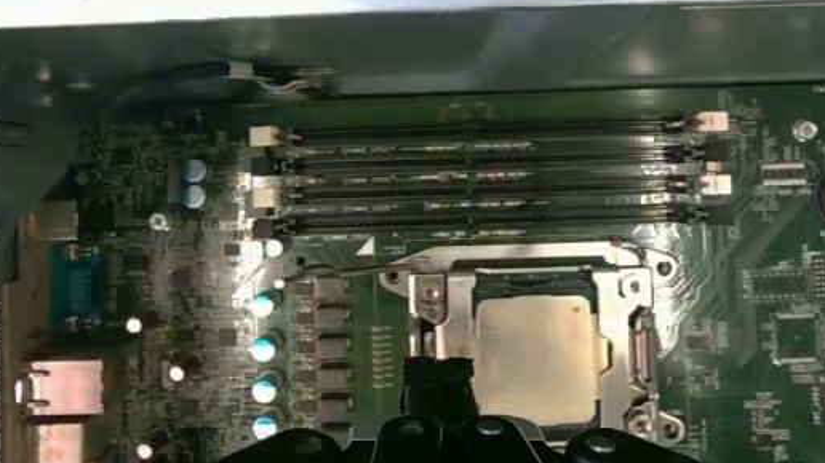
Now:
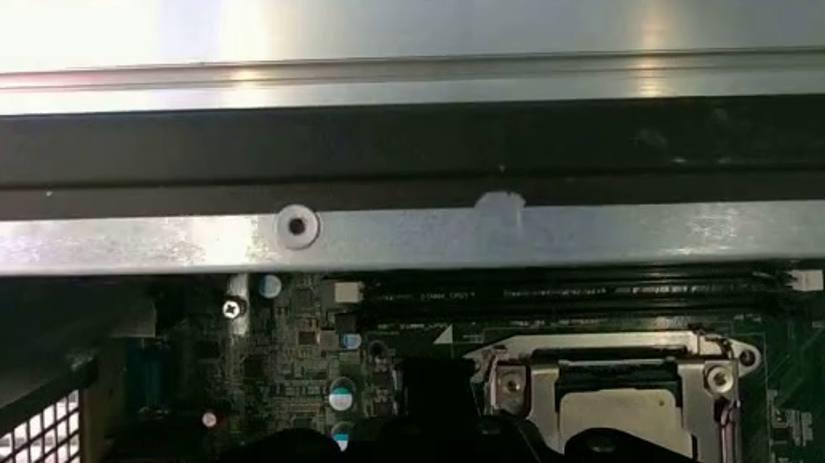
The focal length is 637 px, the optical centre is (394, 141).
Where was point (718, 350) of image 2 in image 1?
[635, 260]
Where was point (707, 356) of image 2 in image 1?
[624, 266]
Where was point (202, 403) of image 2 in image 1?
[129, 312]
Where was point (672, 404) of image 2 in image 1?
[587, 311]
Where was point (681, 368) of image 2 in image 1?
[597, 275]
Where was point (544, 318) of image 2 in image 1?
[464, 230]
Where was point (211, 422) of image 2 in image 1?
[136, 328]
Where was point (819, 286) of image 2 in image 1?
[730, 188]
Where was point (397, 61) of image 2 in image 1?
out of view
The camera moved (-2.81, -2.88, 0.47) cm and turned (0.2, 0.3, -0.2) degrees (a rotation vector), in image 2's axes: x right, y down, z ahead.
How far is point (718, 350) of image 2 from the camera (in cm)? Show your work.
Same point in image 1: (635, 260)
Lens distortion: small
Without the rotation = (635, 260) rotated by (-0.2, -0.3, 0.2) degrees = (631, 263)
Disparity in x = 631 - 718 = -87 px
Pixels from centre = 631 - 394 = 237 px
Depth = (focal length * move right - pixels from centre * move ahead) / disparity = (637 * (-2.81) - 237 * 0.47) / (-87) = (-1789.97 - 111.39) / (-87) = -1901.36 / (-87) = 21.9 cm
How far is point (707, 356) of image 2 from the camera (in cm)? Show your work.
Same point in image 1: (624, 266)
Lens distortion: small
Without the rotation = (624, 266) rotated by (-0.2, -0.3, 0.2) degrees = (620, 269)
Disparity in x = 620 - 707 = -87 px
Pixels from centre = 620 - 394 = 226 px
Depth = (focal length * move right - pixels from centre * move ahead) / disparity = (637 * (-2.81) - 226 * 0.47) / (-87) = (-1789.97 - 106.22) / (-87) = -1896.19 / (-87) = 21.8 cm
